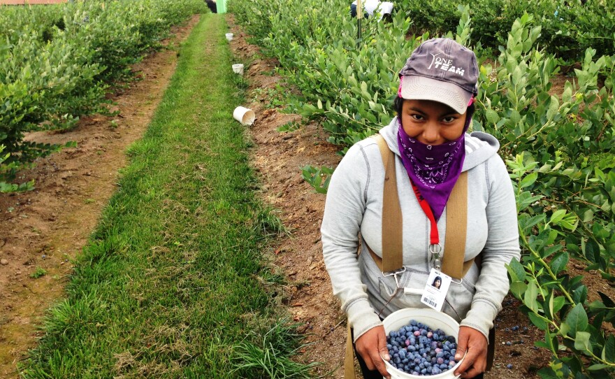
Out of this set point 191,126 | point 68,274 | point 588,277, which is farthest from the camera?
point 191,126

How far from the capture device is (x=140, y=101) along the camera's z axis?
8820 millimetres

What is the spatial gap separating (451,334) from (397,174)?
2.04 ft

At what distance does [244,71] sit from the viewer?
10.3 metres

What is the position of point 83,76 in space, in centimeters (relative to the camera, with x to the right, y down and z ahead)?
(-342, -172, 692)

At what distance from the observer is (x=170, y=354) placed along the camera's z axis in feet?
9.77

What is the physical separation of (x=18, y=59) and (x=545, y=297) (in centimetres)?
674

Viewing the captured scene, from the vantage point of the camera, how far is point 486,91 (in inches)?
113

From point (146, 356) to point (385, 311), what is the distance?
6.22ft

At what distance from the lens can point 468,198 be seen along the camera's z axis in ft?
5.27

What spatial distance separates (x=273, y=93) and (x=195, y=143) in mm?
1723

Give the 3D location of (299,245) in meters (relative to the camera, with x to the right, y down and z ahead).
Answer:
(-0.07, 0.49, 4.04)

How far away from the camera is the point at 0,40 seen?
226 inches

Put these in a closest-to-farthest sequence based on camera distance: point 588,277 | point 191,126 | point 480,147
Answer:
point 480,147 → point 588,277 → point 191,126

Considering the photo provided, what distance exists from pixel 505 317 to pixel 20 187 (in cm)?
424

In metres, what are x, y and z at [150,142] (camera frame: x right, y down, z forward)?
(-2.25, -0.67, 6.50)

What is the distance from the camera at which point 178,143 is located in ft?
21.2

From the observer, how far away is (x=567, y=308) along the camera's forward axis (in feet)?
5.62

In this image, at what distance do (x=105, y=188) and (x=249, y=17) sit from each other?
8087mm

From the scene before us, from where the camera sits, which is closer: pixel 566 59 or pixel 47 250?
pixel 47 250

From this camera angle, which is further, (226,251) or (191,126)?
(191,126)

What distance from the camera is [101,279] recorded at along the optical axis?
147 inches

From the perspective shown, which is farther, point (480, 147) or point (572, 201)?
point (572, 201)
